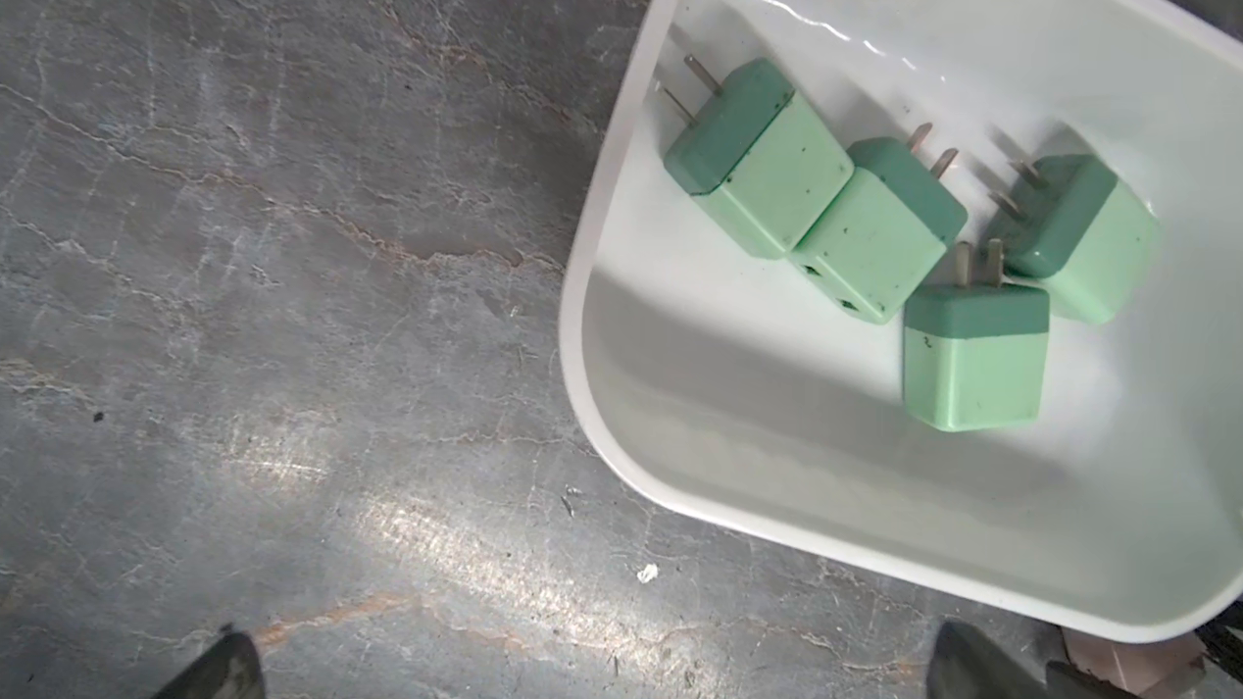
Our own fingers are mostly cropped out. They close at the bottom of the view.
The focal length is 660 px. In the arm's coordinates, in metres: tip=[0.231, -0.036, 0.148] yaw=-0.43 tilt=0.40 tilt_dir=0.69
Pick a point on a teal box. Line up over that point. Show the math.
Teal box: pixel (757, 157)
Going straight down, the gripper lands at: (510, 433)
Error right in the picture ≈ 0.074 m
Error up in the picture ≈ 0.086 m
Picture right, in the arm's axes = (cos(yaw), sin(yaw)) = (cos(-0.43), sin(-0.43)) = (0.909, -0.417)
Picture up, in the arm's axes = (-sin(yaw), cos(yaw)) = (0.417, 0.909)
Move = error right × picture right + error up × picture up = 0.074 × (0.909, -0.417) + 0.086 × (0.417, 0.909) = (0.103, 0.047) m
Goal = tip + move = (0.231, -0.036) + (0.103, 0.047) = (0.334, 0.011) m
Distance to move = √(0.103² + 0.047²) = 0.113 m
Lined up already (within 0.02 m)? 0.113 ≥ 0.02, so no
